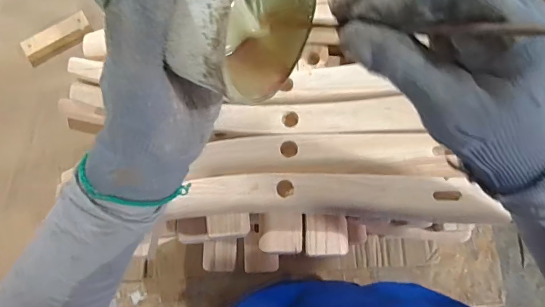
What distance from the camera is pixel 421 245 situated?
0.63 metres

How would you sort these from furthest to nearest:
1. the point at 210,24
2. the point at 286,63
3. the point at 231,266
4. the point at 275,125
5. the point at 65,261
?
the point at 231,266 > the point at 275,125 > the point at 65,261 > the point at 286,63 > the point at 210,24

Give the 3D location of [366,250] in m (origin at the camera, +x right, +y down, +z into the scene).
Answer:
(0.139, 0.143, 0.622)

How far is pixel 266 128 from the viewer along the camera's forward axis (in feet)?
1.43

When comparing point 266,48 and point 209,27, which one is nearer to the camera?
point 209,27

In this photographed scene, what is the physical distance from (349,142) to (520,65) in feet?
0.86

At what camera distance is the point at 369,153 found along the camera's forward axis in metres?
0.43

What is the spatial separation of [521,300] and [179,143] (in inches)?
23.15

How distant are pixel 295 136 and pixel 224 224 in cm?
11.8

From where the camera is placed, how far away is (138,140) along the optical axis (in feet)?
0.70

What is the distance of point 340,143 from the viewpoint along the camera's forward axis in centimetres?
43.2

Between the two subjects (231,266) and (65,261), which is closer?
(65,261)

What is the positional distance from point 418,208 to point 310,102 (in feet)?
0.50

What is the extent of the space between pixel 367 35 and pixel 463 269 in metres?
0.55

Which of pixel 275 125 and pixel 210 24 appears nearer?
pixel 210 24

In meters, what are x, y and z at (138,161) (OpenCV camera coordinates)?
(-0.071, 0.004, 0.224)

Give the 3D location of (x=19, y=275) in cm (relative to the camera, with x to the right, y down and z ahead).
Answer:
(-16.1, 7.8, 26.9)

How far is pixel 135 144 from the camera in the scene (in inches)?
8.45

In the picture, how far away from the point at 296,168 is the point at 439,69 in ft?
0.85

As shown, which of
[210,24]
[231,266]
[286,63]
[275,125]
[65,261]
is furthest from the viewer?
[231,266]

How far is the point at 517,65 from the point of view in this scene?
17.1 cm

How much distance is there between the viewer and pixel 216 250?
22.05 inches

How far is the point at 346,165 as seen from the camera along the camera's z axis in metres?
0.43
